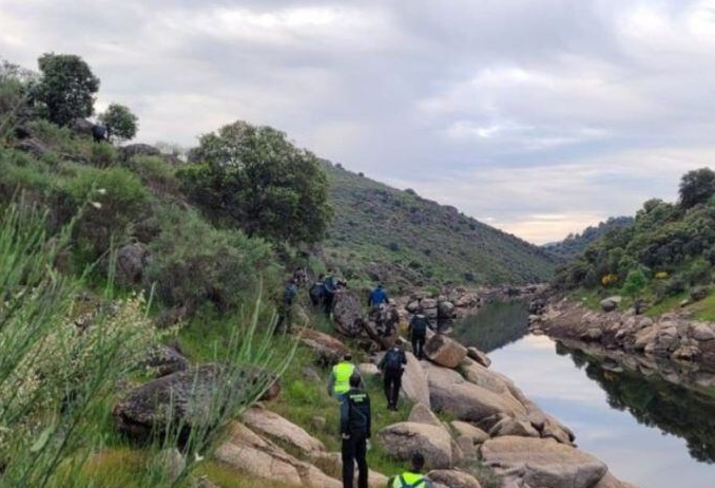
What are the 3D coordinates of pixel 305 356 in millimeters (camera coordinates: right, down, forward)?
(-1640, 3601, 23318)

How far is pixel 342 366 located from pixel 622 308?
201 feet

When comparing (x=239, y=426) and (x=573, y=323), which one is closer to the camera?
(x=239, y=426)

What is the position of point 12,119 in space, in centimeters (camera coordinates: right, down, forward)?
(-129, -46, 288)

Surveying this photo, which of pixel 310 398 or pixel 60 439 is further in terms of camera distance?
pixel 310 398

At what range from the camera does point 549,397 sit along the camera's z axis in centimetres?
4020

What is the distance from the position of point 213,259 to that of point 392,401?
683 cm

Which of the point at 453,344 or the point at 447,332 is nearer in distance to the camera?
the point at 453,344

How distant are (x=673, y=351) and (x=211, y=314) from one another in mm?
42891

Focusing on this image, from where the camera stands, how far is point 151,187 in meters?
30.2

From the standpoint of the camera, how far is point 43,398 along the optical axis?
124 inches

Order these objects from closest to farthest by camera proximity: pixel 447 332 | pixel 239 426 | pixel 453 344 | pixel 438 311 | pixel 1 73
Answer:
pixel 239 426
pixel 453 344
pixel 1 73
pixel 447 332
pixel 438 311

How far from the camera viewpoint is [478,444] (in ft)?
75.3

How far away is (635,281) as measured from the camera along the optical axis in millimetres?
69368

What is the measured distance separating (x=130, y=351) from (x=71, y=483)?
0.62 m

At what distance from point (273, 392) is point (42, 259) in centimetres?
1490

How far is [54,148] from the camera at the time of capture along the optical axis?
29469 millimetres

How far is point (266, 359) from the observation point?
9.69 feet

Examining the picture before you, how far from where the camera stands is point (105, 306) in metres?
3.08

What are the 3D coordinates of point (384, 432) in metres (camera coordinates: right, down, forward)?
(0.69, 4.75, 18.14)

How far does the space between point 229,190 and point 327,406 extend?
53.7ft

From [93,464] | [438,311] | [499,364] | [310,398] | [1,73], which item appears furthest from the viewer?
[438,311]

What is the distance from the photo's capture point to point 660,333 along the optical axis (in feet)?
185
